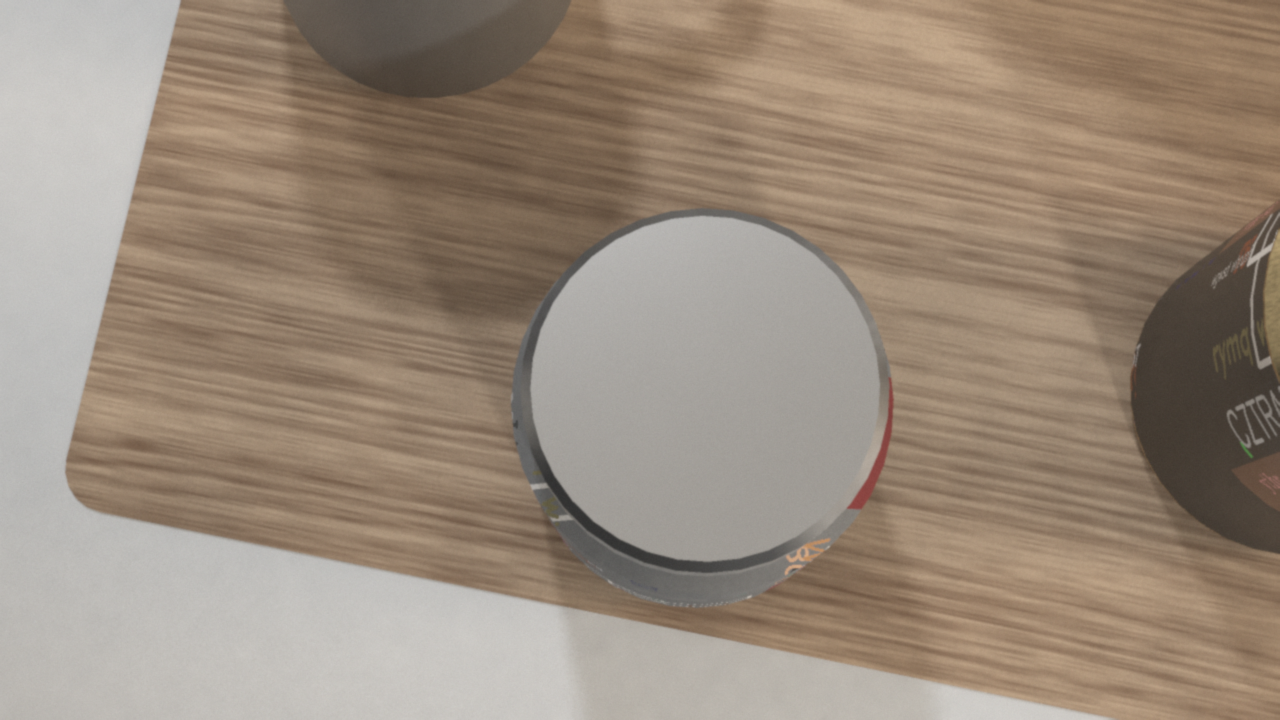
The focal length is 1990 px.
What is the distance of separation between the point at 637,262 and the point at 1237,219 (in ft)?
0.567

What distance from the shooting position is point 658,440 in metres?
0.368

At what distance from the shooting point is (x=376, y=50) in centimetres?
44.3

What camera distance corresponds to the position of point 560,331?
371 mm

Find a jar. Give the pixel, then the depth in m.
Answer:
(702,406), 0.369 m

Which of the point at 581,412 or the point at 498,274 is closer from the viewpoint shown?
the point at 581,412

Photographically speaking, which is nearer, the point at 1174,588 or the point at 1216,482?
the point at 1216,482

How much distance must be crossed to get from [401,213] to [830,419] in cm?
14.6

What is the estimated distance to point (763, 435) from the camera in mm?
368

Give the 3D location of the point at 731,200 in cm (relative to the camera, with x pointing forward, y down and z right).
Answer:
(47.2, -3.8, 2.2)

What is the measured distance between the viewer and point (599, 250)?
374 mm

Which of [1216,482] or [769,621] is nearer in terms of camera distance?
[1216,482]

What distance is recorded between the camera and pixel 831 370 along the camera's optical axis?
370 millimetres

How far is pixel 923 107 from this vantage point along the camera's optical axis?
0.476 meters

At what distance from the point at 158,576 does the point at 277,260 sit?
7.9 cm

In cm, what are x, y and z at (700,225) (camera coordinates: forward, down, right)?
(37.5, -2.5, 1.1)

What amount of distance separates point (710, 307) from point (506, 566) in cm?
11.3

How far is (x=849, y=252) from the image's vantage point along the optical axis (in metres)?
0.470
